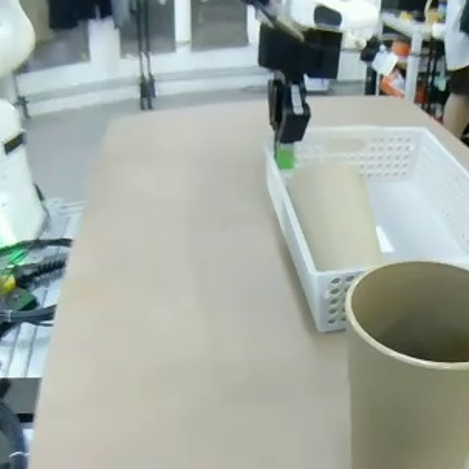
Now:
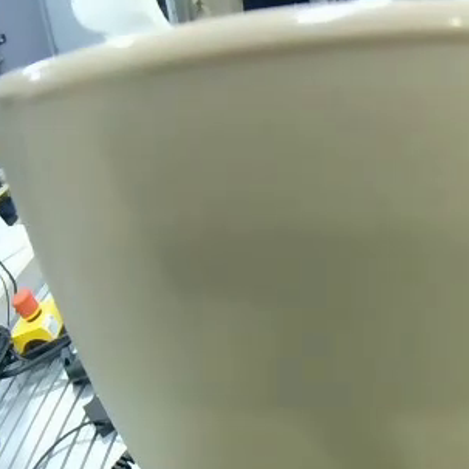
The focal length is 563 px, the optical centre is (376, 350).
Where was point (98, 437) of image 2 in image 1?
out of view
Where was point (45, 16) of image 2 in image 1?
out of view
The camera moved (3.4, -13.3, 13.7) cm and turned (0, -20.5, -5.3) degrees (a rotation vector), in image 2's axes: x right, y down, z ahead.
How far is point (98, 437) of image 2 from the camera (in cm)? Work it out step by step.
Match in image 1: out of view, so can't triangulate
Depth ≈ 63.7 cm
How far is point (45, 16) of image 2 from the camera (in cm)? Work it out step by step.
Match in image 1: out of view, so can't triangulate
Depth ≈ 311.1 cm
